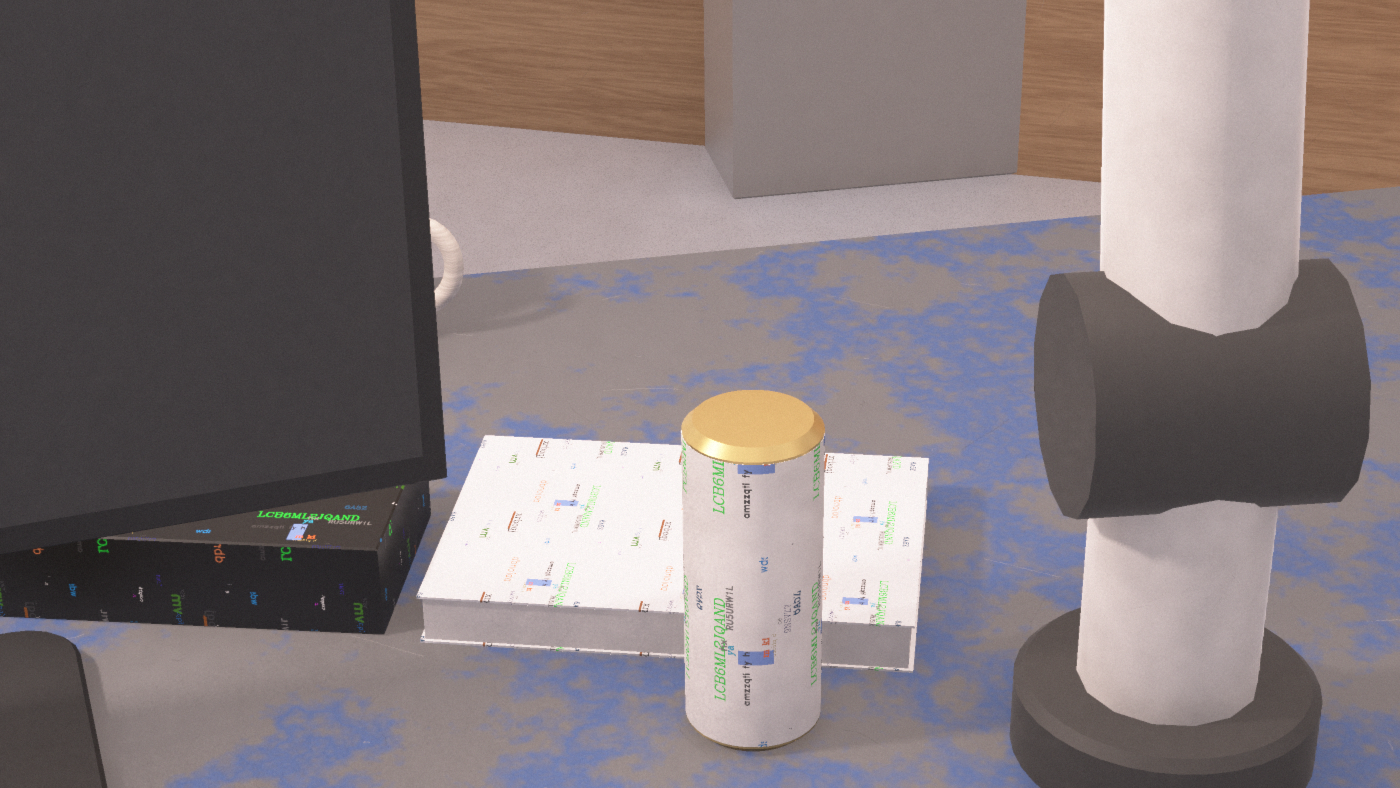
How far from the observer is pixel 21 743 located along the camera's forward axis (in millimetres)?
914

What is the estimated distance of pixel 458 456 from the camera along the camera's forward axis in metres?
1.13

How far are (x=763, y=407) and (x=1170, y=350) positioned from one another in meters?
0.16

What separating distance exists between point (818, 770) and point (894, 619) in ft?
0.27

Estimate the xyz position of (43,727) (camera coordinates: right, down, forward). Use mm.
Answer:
(-254, 129, 923)

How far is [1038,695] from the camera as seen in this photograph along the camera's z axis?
2.927ft

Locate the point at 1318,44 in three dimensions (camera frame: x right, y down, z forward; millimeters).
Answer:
(882, -498, 3405)

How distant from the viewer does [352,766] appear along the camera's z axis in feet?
3.00

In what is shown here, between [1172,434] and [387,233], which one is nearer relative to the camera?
[1172,434]

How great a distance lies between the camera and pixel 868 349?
1227mm

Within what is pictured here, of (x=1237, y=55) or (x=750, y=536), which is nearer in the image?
(x=1237, y=55)

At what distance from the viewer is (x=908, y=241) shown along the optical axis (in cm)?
134.7

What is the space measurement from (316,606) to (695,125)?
2782 millimetres

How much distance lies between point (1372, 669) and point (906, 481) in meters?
0.22

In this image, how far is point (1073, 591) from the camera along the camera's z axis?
40.19 inches

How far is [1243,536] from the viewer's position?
2.760 ft

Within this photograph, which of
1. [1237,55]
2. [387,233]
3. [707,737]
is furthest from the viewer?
[707,737]
